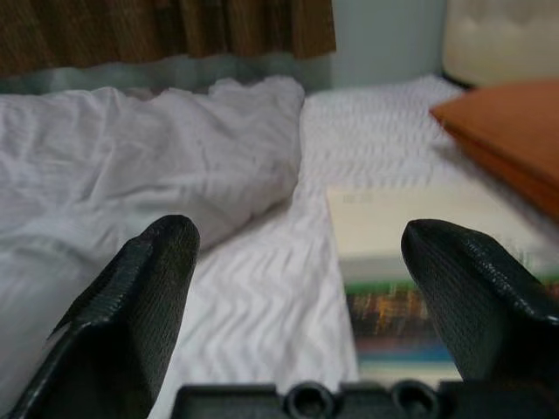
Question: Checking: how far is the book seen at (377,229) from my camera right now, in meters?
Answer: 0.391 m

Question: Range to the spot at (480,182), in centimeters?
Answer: 46.9 cm

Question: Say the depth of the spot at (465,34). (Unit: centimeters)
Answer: 86.5 cm

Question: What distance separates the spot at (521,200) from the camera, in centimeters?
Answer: 41.6 cm

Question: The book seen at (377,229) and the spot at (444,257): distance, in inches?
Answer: 12.6 in

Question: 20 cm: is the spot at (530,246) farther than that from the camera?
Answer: Yes

